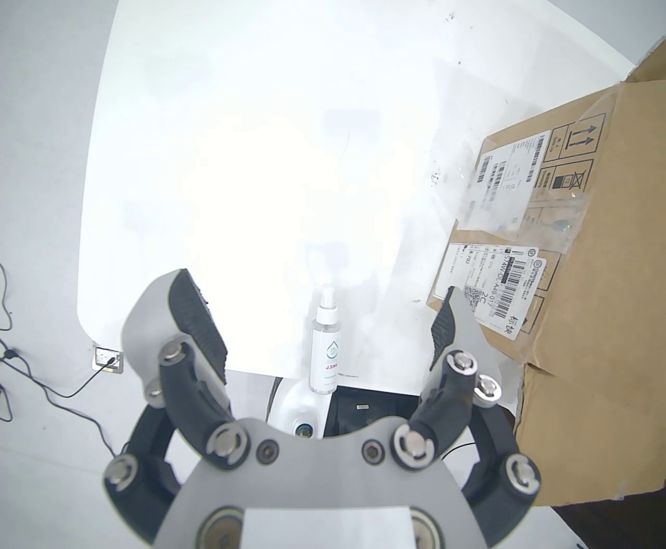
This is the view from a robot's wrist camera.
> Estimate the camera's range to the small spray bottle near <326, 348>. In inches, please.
12.0 in
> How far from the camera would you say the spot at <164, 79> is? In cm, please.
25.5 cm
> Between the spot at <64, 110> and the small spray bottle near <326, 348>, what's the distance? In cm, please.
112.5 cm
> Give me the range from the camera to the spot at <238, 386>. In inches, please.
38.4 in
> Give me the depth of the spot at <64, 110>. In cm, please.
71.4 cm
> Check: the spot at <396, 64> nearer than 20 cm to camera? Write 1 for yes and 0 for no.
0
